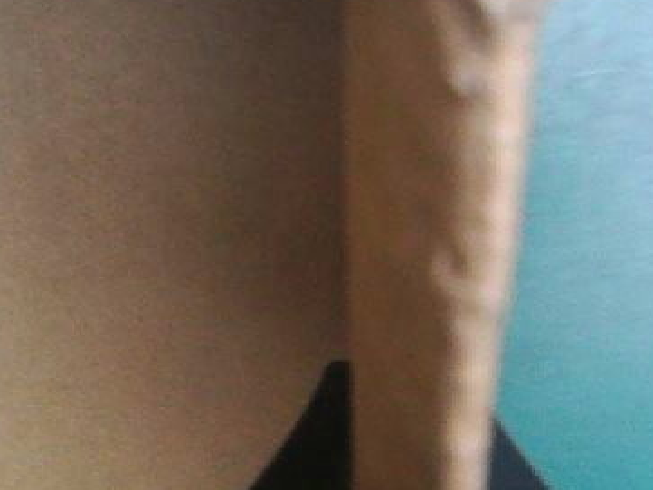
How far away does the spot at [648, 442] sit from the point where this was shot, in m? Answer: 0.190 metres.
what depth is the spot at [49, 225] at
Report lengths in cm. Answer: 16.6 centimetres.
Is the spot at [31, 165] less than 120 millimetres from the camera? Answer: No.
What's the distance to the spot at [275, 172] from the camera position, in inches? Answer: 6.2 inches.
